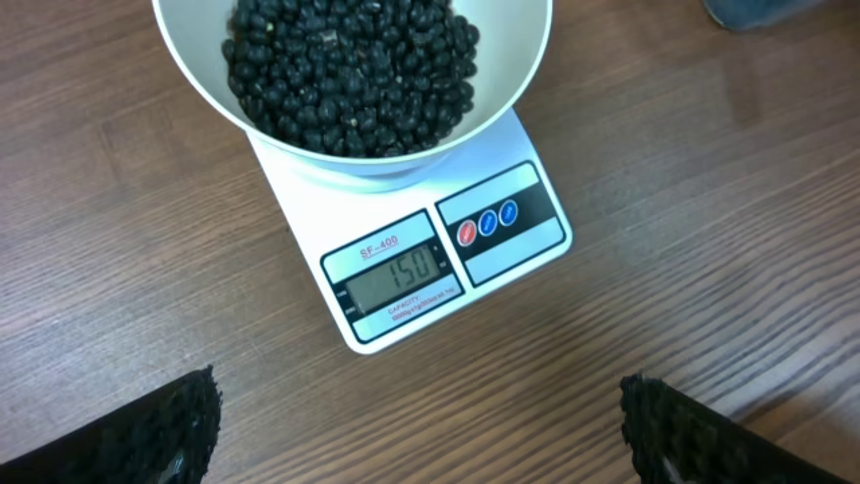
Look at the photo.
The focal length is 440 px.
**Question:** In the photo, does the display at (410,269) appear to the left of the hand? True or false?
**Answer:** true

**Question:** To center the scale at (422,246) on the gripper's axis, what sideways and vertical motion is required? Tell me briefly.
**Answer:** Shift 0.005 metres to the left and 0.043 metres down.

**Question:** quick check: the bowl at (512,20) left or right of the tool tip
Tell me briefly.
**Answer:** The bowl at (512,20)? right.

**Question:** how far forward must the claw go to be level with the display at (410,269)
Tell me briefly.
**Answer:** 0.151 metres or so.

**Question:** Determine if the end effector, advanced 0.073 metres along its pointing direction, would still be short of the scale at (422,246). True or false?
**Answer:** true

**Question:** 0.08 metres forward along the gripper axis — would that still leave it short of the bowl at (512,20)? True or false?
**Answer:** true

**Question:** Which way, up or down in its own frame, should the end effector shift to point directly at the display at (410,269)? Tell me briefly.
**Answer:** The gripper should go down.

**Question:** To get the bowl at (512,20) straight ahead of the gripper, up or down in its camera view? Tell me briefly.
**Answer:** Camera frame says up.

